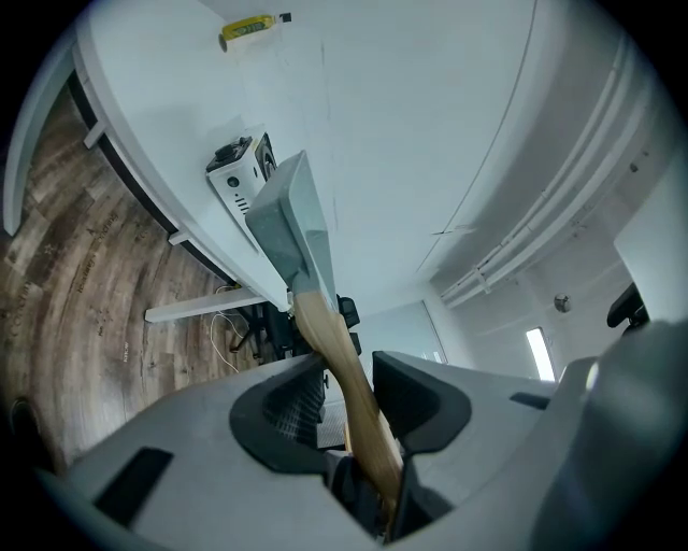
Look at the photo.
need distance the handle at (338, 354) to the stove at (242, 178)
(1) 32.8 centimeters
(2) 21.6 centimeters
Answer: 1
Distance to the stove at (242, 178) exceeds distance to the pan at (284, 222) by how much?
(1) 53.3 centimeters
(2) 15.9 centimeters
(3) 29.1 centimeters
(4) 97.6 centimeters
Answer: 2
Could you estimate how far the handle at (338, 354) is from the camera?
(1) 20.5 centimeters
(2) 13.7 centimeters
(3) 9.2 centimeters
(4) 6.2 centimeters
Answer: 3
